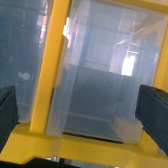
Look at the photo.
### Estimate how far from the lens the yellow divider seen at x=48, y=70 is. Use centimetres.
11.5

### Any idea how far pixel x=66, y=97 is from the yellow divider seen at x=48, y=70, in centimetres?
2.5

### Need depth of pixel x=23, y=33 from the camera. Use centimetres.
12.2

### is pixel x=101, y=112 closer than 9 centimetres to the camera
no

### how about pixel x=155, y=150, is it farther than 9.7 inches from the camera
no

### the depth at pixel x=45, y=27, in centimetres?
12.4

